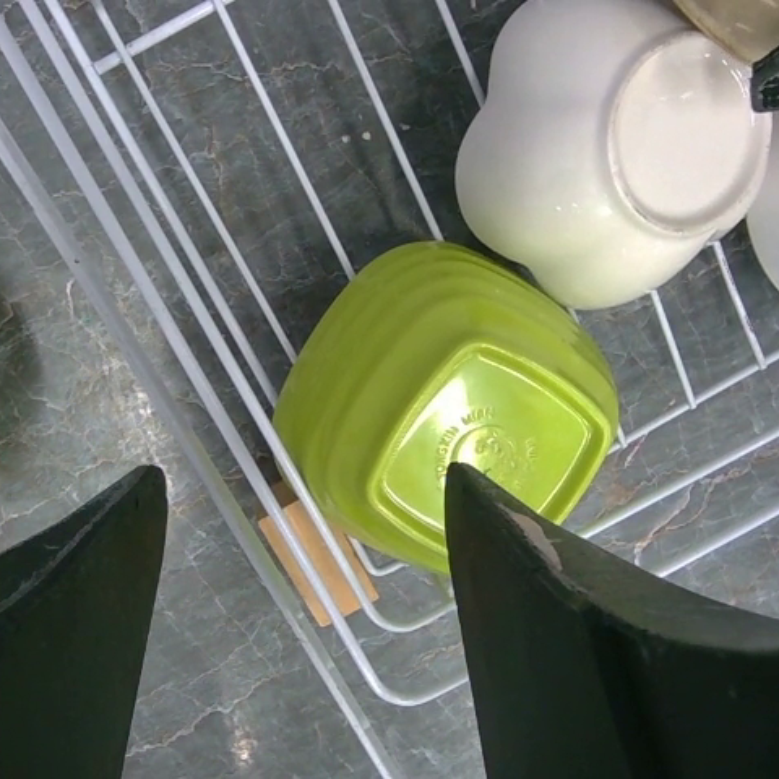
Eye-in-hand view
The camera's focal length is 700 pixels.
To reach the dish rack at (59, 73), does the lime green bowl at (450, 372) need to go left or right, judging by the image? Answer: left
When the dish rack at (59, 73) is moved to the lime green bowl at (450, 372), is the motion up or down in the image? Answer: down
